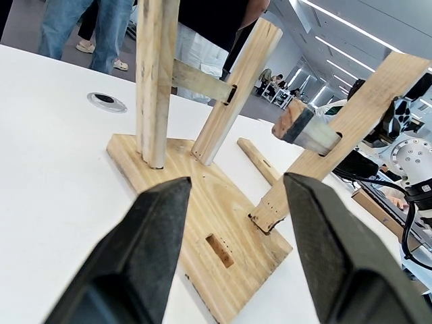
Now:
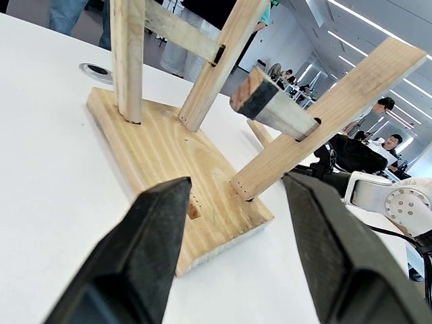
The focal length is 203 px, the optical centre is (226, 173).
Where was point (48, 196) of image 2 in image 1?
[79, 232]
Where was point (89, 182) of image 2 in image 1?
[111, 214]
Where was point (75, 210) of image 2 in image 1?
hidden
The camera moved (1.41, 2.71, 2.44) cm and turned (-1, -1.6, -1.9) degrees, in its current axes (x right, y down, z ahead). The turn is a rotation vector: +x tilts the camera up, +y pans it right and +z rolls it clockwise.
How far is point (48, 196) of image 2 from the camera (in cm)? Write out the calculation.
Same point in image 1: (79, 232)
Lens distortion: small
Without the rotation = (79, 232) rotated by (1, 1.6, 1.9) degrees = (86, 222)
Shift in x = 86 - 48 = 38 px
Pixels from centre = 86 - 226 = -140 px
Depth = (focal length * move right - pixels from centre * move ahead) / shift = (203 * 1.41 - (-140) * 2.44) / 38 = (286.23 - (-341.6)) / 38 = 627.83 / 38 = 16.5 cm
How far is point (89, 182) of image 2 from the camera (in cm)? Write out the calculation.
Same point in image 1: (111, 214)
Lens distortion: small
Without the rotation = (111, 214) rotated by (1, 1.6, 1.9) degrees = (118, 206)
Shift in x = 118 - 89 = 29 px
Pixels from centre = 118 - 226 = -108 px
Depth = (focal length * move right - pixels from centre * move ahead) / shift = (203 * 1.41 - (-108) * 2.44) / 29 = (286.23 - (-263.52)) / 29 = 549.75 / 29 = 19.0 cm
